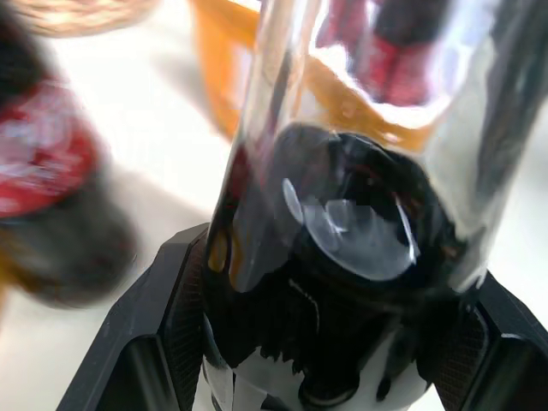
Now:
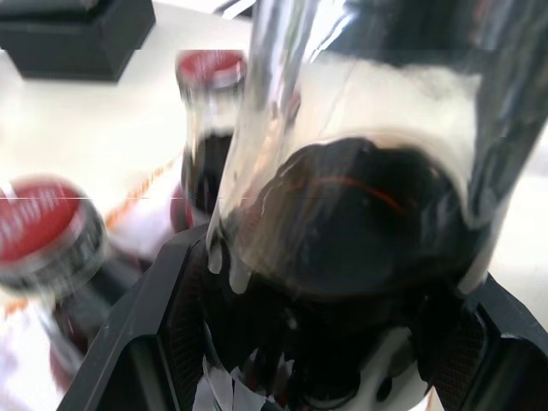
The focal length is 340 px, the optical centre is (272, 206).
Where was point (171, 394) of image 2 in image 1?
on the gripper
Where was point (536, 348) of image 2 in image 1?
on the gripper
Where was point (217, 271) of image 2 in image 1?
on the gripper
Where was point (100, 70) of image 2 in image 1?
out of view
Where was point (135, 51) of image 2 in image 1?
out of view
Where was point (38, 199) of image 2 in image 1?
out of view
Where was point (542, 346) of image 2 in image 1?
on the gripper
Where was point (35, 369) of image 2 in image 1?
out of view
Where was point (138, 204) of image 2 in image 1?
out of view
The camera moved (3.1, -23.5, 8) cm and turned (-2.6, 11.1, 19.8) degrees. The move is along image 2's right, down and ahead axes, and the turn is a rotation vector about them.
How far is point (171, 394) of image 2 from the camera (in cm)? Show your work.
Match in image 1: it moves with the camera, so can't triangulate
Estimated depth: about 6.6 cm
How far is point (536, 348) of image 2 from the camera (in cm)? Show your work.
Match in image 1: it moves with the camera, so can't triangulate
Estimated depth: about 5.6 cm
